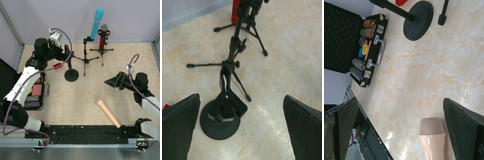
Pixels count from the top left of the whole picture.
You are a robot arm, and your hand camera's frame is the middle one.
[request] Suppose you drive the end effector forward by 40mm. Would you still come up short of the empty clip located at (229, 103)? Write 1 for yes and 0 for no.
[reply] 0
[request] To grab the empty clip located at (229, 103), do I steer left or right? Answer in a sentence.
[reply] The empty clip located at (229, 103) is positioned to the gripper's left.
